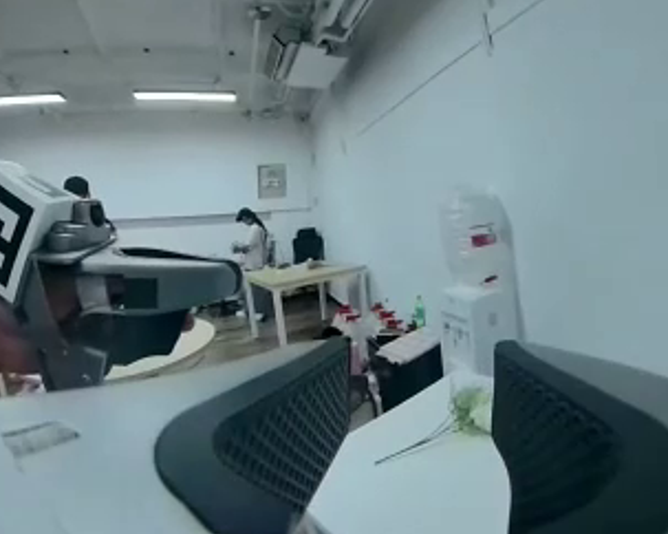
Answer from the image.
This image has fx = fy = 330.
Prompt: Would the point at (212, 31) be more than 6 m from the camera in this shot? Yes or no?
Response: no

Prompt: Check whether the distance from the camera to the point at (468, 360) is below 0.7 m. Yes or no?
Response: no

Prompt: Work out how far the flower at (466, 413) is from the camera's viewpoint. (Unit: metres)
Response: 0.672

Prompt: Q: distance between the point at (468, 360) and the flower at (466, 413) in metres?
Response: 0.884

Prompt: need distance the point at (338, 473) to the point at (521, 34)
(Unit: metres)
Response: 1.683

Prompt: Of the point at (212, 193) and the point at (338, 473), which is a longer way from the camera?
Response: point at (212, 193)

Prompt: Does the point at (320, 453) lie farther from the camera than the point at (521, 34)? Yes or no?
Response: no

